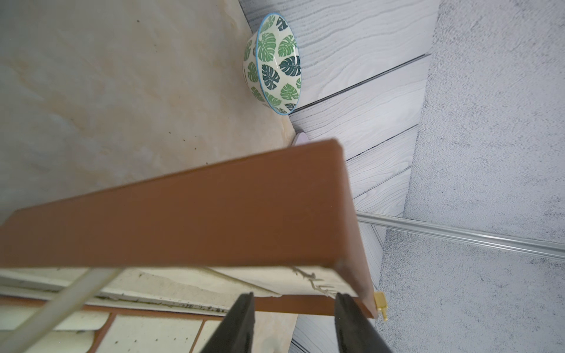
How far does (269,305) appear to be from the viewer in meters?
0.231

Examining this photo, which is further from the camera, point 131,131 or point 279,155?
point 131,131

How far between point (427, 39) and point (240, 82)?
0.264 m

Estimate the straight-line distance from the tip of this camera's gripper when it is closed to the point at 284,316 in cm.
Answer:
50.6

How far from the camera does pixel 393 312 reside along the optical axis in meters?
0.589

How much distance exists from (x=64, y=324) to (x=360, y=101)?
42.3cm

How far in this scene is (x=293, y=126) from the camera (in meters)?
0.448

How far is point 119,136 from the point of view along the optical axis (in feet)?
0.575

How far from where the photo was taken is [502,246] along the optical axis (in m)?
0.557

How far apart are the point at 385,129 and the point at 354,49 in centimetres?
16.6

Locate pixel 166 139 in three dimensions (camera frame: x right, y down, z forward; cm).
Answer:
(-13.0, -4.7, 21.0)

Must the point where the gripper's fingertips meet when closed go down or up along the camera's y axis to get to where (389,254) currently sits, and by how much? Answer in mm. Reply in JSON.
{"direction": "down", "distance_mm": 162}

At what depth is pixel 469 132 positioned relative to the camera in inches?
14.01

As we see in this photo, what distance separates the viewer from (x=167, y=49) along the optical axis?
201 millimetres

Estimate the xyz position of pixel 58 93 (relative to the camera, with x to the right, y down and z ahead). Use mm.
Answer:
(-165, -63, 142)

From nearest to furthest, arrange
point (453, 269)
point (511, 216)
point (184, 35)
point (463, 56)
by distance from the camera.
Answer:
1. point (184, 35)
2. point (463, 56)
3. point (511, 216)
4. point (453, 269)

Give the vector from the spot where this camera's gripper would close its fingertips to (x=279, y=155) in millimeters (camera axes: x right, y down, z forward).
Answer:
(-3, -58, -44)

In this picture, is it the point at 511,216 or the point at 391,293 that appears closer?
the point at 511,216

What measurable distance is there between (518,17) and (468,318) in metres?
0.644

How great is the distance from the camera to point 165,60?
201 millimetres

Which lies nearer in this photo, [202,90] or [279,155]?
[279,155]

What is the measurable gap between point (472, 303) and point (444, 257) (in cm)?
12.2

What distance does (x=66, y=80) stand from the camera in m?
0.144

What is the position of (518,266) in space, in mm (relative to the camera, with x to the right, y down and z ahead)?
(649, 209, 555)

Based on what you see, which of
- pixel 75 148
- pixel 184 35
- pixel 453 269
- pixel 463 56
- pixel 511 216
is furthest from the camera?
pixel 453 269

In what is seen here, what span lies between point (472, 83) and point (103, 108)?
0.454 metres

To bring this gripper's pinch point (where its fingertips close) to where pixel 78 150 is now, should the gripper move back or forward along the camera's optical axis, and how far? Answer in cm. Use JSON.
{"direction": "forward", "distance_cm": 5.8}
